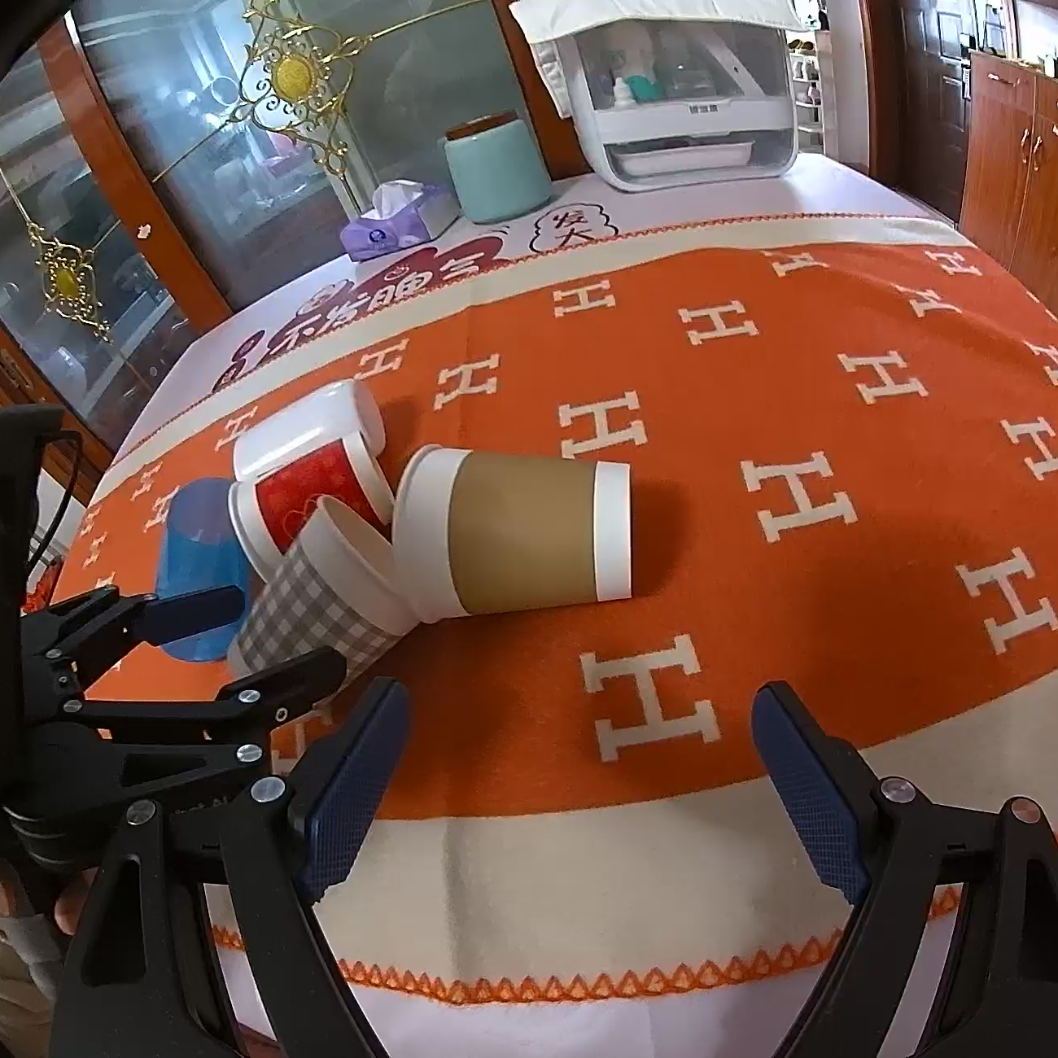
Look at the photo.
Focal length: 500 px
Input: Numbering the items starting from the image's left edge, which gets number 1, the brown-sleeved white paper cup at (491, 534) or the red paper cup at (270, 509)?
(A) the brown-sleeved white paper cup
(B) the red paper cup
Output: (B) the red paper cup
Input: Making a two-panel strip of the brown-sleeved white paper cup at (491, 534) and the blue plastic cup at (202, 556) arranged as they are in the photo, which panel goes on the right, the blue plastic cup at (202, 556) or the brown-sleeved white paper cup at (491, 534)?
(A) the brown-sleeved white paper cup
(B) the blue plastic cup
Output: (A) the brown-sleeved white paper cup
